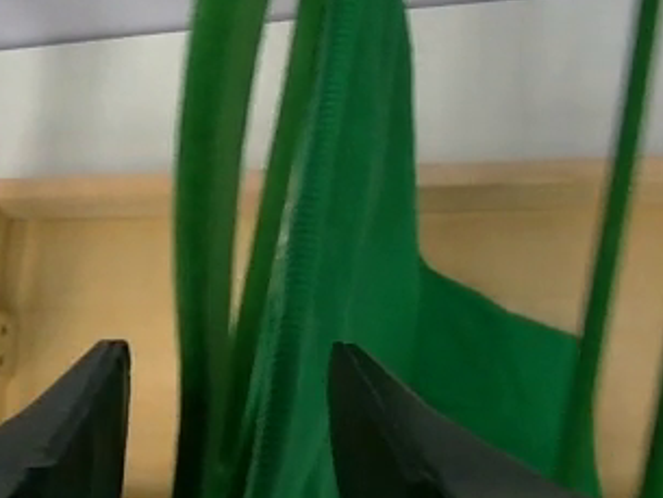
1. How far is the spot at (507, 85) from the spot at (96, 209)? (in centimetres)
31.9
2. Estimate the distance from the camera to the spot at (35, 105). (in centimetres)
67.3
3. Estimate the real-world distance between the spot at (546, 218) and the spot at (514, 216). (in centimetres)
2.2
